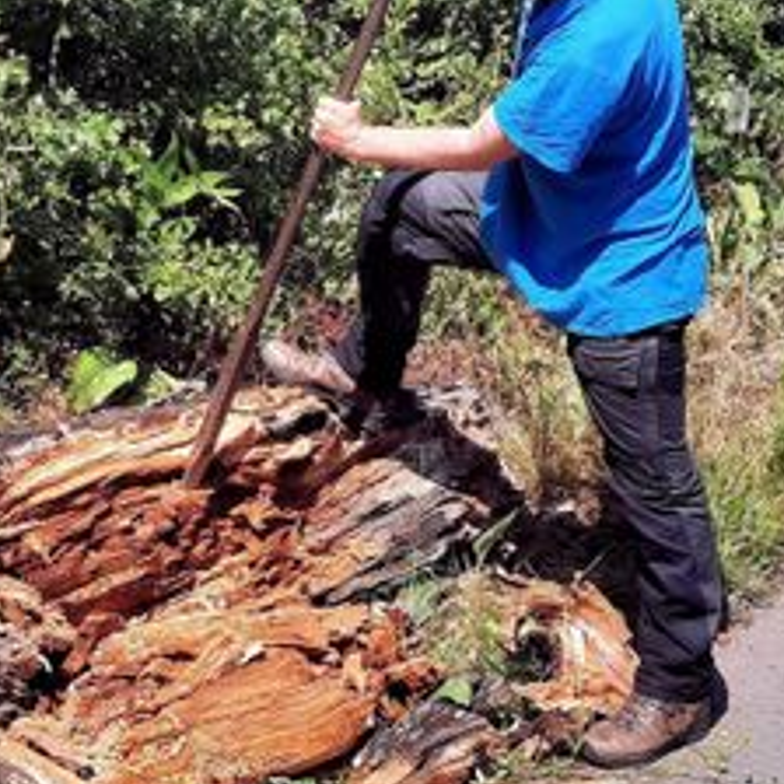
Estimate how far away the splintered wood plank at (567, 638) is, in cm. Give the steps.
Opposite edges: (571, 583), (571, 714)
Real span ≈ 28.8 cm
Span in the image = 714 − 583 = 131 px
Focal length ≈ 1720 px
Distance = focal length × real span / span in the image = 1720 × 28.8 / 131 = 378.1 cm
